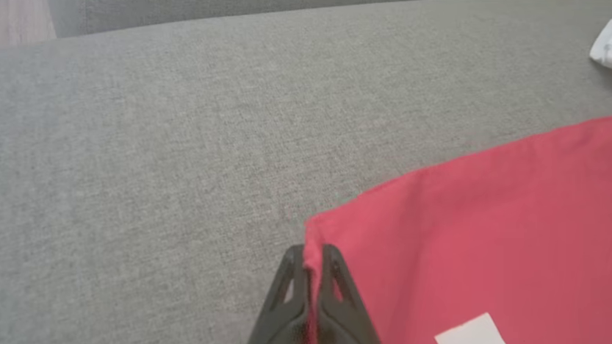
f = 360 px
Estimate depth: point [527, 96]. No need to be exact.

9 inches

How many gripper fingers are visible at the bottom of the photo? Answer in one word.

Two

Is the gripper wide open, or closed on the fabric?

Closed on the fabric

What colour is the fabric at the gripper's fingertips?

Pinkish red

